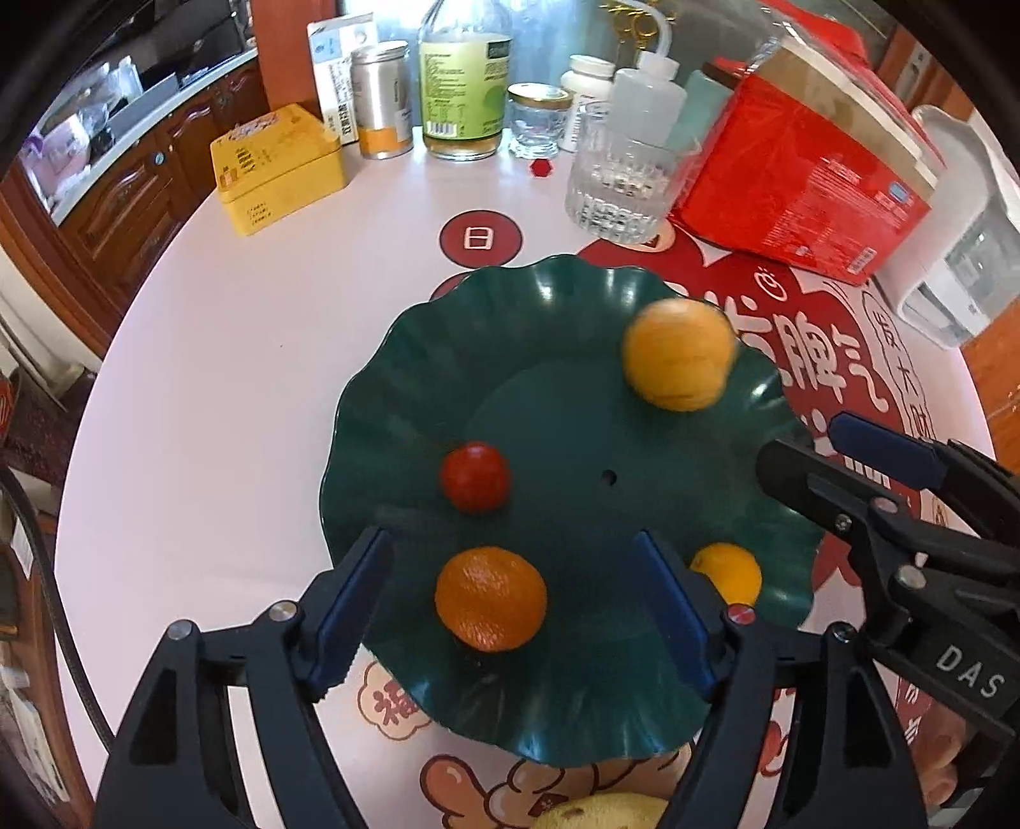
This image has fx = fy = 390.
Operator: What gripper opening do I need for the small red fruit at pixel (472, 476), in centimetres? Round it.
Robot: 3cm
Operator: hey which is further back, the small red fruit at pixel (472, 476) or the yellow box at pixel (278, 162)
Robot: the yellow box
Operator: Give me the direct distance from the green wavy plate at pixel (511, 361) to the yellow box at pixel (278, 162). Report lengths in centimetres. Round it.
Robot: 24cm
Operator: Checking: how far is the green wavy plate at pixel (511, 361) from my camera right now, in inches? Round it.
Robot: 7in
